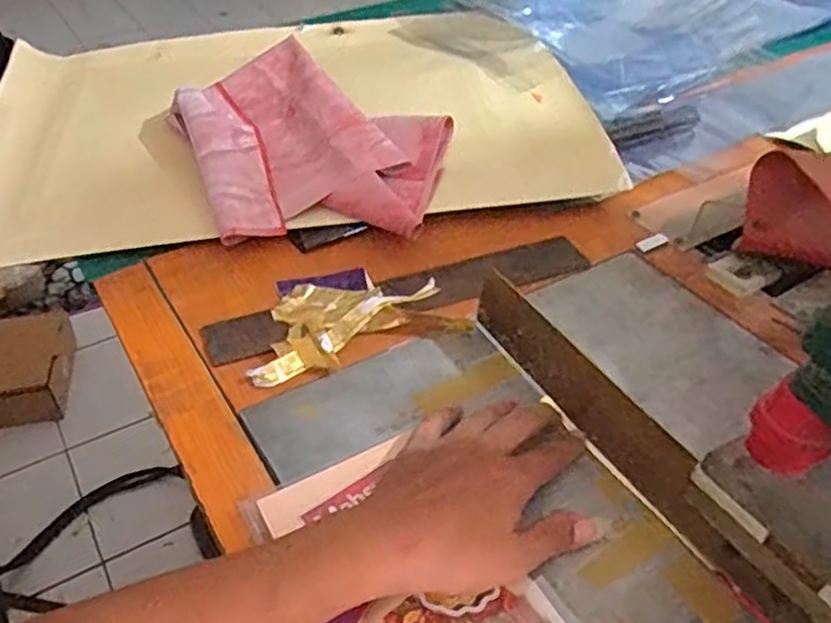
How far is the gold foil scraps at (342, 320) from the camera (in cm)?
59.5
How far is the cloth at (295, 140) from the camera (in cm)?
75.1
